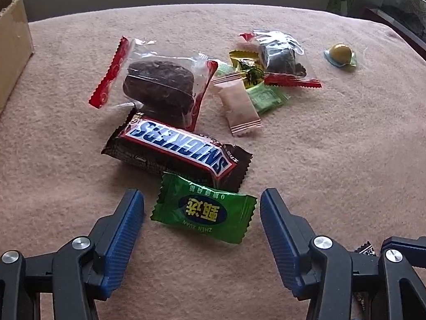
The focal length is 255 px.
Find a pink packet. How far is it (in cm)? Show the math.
Location: (240, 111)
Opposite edges: (223, 109), (250, 98)
Apparent size = sqrt((250 - 223)**2 + (109 - 98)**2) = 29 px
Real size ~ 2.1 cm
Depth = focal length * real size / apparent size = 255 * 2.1 / 29 = 18.5 cm
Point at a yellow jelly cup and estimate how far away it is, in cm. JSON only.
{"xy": [340, 55], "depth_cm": 24.3}
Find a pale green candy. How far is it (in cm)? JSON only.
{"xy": [269, 97], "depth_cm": 18.7}
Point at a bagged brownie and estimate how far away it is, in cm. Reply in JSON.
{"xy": [279, 56], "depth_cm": 19.6}
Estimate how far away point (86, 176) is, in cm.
13.2
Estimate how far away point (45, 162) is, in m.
0.132
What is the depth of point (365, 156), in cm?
16.2
